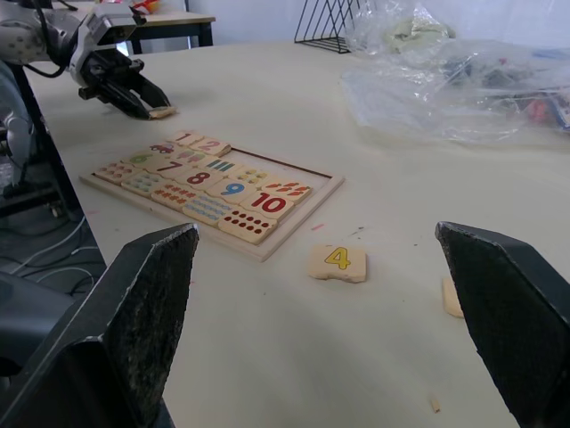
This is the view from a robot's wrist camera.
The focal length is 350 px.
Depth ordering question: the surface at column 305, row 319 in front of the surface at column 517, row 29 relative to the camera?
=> Yes
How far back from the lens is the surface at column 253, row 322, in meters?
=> Looks like 0.184m.
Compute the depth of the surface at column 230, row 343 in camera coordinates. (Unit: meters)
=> That's 0.173m.
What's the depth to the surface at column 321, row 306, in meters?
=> 0.194m.
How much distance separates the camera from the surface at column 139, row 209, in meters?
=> The depth is 0.270m.
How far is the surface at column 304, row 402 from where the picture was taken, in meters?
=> 0.149m.
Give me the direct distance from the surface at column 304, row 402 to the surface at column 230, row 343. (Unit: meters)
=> My estimate is 0.046m.
